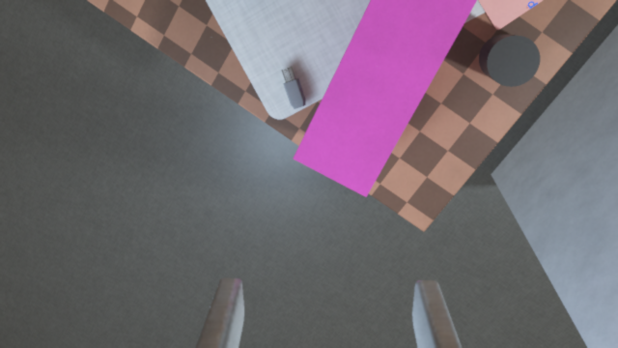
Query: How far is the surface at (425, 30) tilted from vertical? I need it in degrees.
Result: roughly 90°
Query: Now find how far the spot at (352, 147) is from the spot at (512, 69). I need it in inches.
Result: roughly 7 in
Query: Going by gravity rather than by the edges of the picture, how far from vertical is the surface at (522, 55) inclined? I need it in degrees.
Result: roughly 90°
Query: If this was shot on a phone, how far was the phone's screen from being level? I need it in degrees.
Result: roughly 20°
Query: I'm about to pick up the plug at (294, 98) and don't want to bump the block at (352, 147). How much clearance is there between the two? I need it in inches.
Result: roughly 1 in
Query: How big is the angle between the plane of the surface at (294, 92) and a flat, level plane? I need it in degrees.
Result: roughly 1°
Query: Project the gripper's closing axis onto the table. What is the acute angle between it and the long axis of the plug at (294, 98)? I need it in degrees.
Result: roughly 71°
